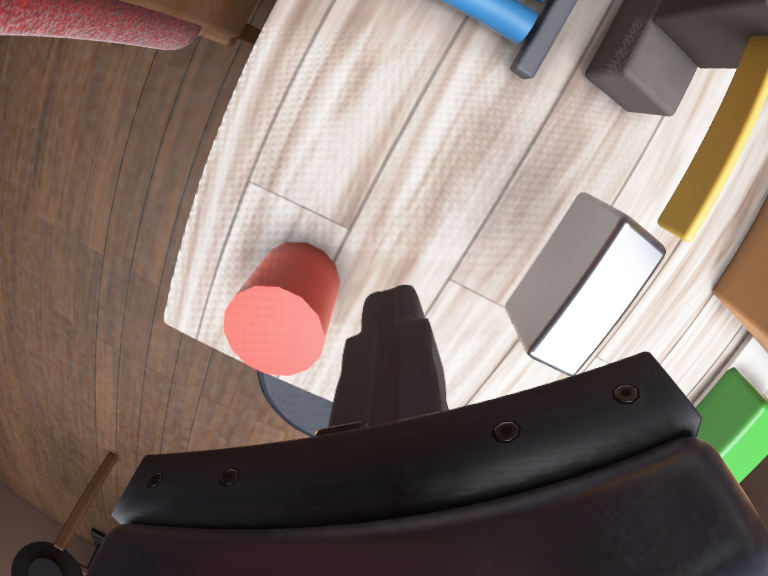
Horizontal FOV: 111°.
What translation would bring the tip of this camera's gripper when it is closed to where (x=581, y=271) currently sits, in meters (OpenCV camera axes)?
(0.147, -0.021, 0.124)

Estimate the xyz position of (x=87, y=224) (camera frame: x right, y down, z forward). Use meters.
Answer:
(-1.144, -0.245, 1.224)

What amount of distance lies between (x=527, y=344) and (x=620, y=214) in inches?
5.04

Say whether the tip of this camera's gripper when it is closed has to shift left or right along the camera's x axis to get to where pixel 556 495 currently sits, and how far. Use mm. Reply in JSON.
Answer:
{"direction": "right", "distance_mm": 18}

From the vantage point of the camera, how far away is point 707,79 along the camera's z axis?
1.192ft

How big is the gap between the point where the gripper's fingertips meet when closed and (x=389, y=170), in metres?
0.325

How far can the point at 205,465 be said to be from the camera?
6.9cm

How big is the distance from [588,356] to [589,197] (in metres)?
0.137

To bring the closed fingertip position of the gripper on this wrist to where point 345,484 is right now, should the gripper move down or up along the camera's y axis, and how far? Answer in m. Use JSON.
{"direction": "down", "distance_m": 0.022}

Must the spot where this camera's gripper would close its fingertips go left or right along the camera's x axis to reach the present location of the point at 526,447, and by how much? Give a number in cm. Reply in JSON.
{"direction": "right", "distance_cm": 1.6}

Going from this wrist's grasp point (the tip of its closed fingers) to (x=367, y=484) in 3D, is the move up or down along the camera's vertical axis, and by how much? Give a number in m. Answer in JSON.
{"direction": "down", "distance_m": 0.022}

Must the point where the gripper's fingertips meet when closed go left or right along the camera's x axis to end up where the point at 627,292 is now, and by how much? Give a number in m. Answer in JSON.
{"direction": "right", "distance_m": 0.189}

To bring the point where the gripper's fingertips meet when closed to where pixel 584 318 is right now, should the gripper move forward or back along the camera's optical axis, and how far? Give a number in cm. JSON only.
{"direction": "forward", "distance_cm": 13.1}

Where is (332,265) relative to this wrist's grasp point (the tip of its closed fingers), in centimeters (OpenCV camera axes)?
(-6.8, -3.7, 33.3)

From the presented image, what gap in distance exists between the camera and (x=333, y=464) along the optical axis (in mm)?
62

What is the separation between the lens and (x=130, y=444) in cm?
176.2

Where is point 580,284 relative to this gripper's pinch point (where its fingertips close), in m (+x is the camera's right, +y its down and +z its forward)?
(0.145, -0.011, 0.122)

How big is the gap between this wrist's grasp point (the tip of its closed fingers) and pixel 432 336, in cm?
4.2

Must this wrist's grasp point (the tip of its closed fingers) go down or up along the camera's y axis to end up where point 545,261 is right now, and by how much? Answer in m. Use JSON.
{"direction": "up", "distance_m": 0.033}

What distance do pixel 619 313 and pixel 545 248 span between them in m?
0.094
